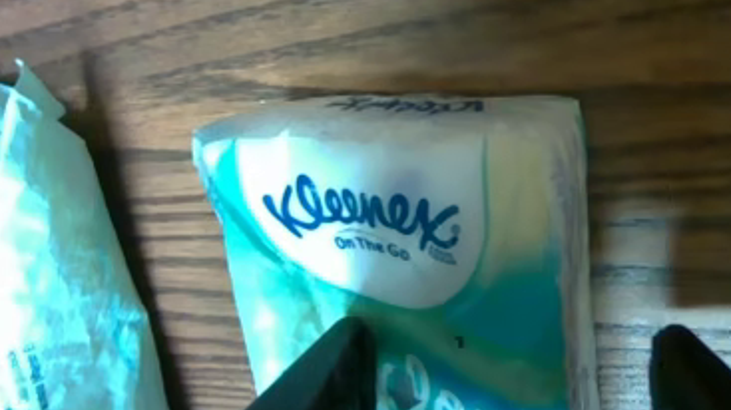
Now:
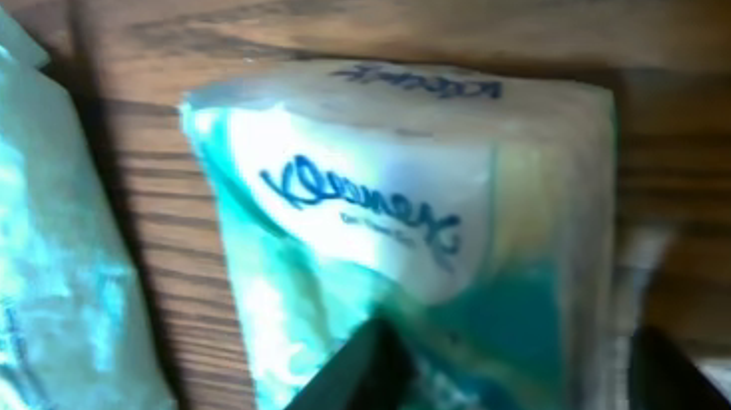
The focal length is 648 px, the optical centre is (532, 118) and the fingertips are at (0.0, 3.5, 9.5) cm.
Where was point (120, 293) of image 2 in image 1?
[134, 338]
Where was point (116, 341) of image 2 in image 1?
[132, 386]
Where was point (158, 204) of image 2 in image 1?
[171, 247]
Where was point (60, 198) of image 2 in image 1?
[82, 244]
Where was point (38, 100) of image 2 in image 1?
[61, 151]
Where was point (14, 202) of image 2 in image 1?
[40, 249]
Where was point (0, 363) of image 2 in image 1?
out of view
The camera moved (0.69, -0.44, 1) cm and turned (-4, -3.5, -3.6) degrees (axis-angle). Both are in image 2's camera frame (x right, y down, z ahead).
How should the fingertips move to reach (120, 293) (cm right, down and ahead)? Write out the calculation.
Same point in image 1: (134, 338)
Lens distortion: small
Corrected for the turn = (134, 338) rotated by (4, 3.5, 3.6) degrees = (183, 259)
Shift in x = 183 − 120 = 63 px
Pixels from centre = 183 − 532 = -349 px
Depth = (focal length × move right − pixels from centre × move ahead) ÷ shift = (648 × 0.69 − (-349) × 1) ÷ 63 = (447.12 − (-349)) ÷ 63 = 796.12 ÷ 63 = 12.6 cm
Right of the camera = (x − centre x) × depth ÷ focal length = (120 − 532) × 12.6 ÷ 648 = -8.0 cm
Down from the camera = (y − centre y) × depth ÷ focal length = (293 − 118) × 12.6 ÷ 648 = 3.4 cm
Offset = (right, down, depth) − fingertips = (-8.0, 3.4, 12.6) − (0.0, 3.5, 9.5) = (-8.0, -0.1, 3.1) cm
Is that point where the fingertips would close? no
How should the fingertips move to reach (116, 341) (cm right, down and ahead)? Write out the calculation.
Same point in image 1: (132, 386)
Lens distortion: small
Corrected for the turn = (132, 386) rotated by (4, 3.5, 3.6) degrees = (180, 304)
Shift in x = 180 − 116 = 64 px
Pixels from centre = 180 − 532 = -352 px
Depth = (focal length × move right − pixels from centre × move ahead) ÷ shift = (648 × 0.69 − (-352) × 1) ÷ 64 = (447.12 − (-352)) ÷ 64 = 799.12 ÷ 64 = 12.5 cm
Right of the camera = (x − centre x) × depth ÷ focal length = (116 − 532) × 12.5 ÷ 648 = -8.0 cm
Down from the camera = (y − centre y) × depth ÷ focal length = (341 − 118) × 12.5 ÷ 648 = 4.3 cm
Offset = (right, down, depth) − fingertips = (-8.0, 4.3, 12.5) − (0.0, 3.5, 9.5) = (-8.0, 0.8, 3.0) cm
Is that point where the fingertips would close? no
